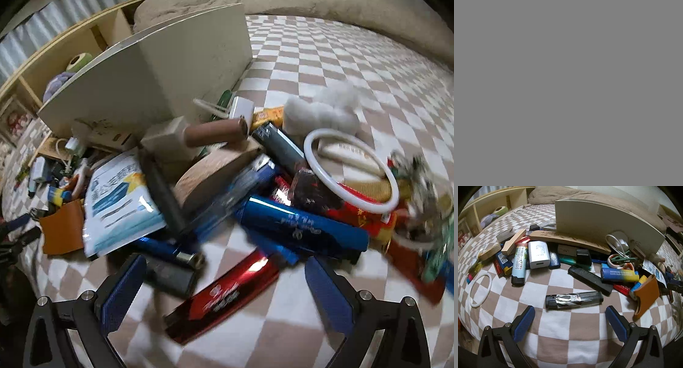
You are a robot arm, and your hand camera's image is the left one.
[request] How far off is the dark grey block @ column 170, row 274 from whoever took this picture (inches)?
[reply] 4.1
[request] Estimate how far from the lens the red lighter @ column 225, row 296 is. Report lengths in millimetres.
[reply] 94
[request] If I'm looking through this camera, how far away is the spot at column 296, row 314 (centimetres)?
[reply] 8.4
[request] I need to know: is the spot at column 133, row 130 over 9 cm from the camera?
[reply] yep
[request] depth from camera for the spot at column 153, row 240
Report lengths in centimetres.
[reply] 11.4
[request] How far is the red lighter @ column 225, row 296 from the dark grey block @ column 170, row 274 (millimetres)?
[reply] 37
